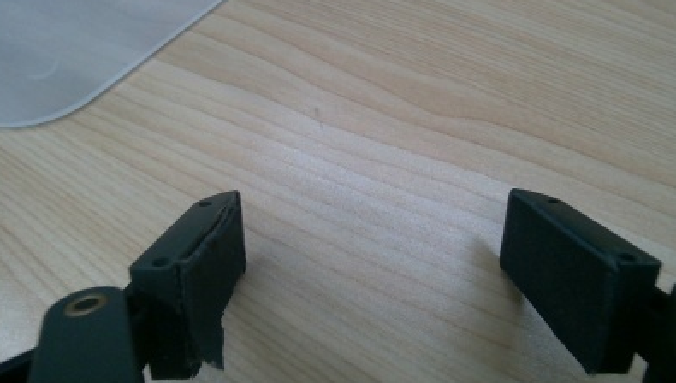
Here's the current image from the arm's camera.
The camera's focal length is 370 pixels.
Query: At what distance from the camera does point (141, 291) appear? I need it in inches.
Result: 2.4
Query: At what distance from the camera does point (546, 93) appear? I need it in inches.
Result: 5.3
Query: At what distance from the camera does point (353, 98) appear? I need it in inches.
Result: 5.3
Query: At what distance from the camera does point (206, 2) appear? I need it in inches.
Result: 6.3
Query: At what distance from the camera does point (163, 17) appear? I need it in inches.
Result: 6.2
